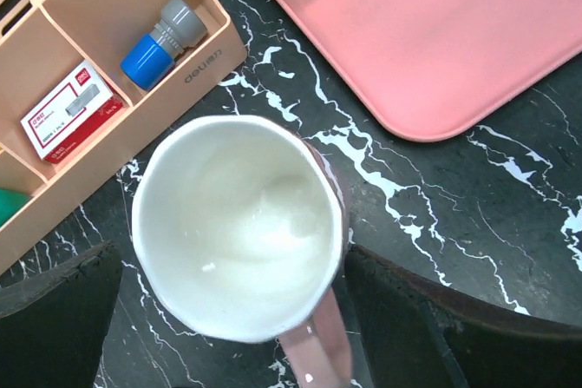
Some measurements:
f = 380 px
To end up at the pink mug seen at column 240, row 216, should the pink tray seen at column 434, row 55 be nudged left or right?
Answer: left
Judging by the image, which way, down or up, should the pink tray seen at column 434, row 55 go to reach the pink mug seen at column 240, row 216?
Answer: down
